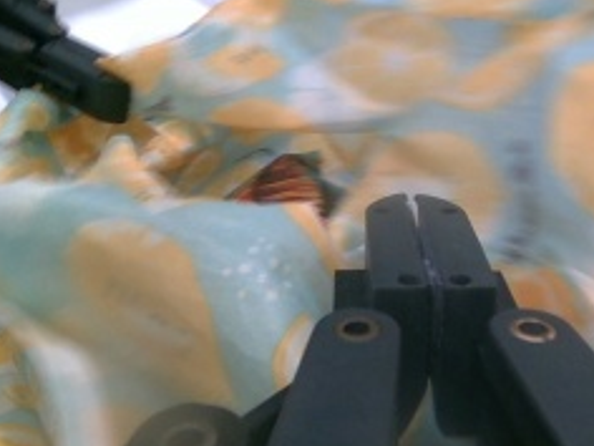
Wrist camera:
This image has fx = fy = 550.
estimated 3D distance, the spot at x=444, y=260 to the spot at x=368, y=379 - 0.030m.
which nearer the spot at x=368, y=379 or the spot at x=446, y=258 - The spot at x=368, y=379.
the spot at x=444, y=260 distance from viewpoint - 0.084m.
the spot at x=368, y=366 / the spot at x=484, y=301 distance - 0.023m.
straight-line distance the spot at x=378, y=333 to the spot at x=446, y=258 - 0.022m.
